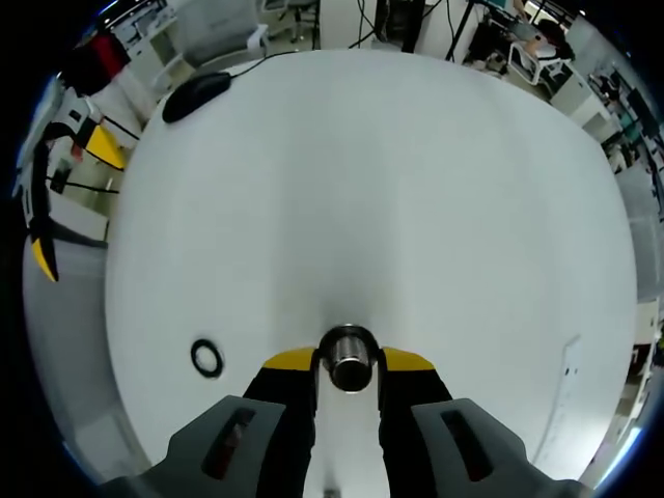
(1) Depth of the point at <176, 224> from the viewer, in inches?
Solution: roughly 6.5 inches
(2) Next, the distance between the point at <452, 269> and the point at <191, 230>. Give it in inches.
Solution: roughly 8.8 inches
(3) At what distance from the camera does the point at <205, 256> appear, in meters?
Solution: roughly 0.159 meters
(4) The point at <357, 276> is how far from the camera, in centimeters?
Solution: roughly 15.7 centimeters
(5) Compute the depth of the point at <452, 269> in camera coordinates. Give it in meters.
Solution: roughly 0.157 meters
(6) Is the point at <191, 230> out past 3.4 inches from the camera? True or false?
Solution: true
